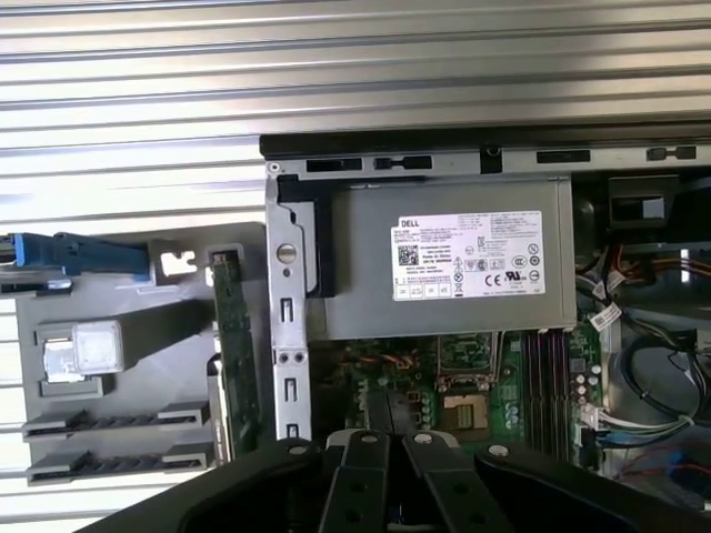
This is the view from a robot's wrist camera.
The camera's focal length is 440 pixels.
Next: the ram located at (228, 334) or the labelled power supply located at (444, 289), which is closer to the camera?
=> Looks like the labelled power supply.
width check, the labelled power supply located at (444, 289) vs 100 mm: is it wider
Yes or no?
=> no
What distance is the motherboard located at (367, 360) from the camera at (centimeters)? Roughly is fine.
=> The depth is 36 cm.
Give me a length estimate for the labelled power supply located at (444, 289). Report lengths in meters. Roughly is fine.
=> My estimate is 0.12 m.
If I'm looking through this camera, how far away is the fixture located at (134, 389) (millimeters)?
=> Somewhere near 370 mm.
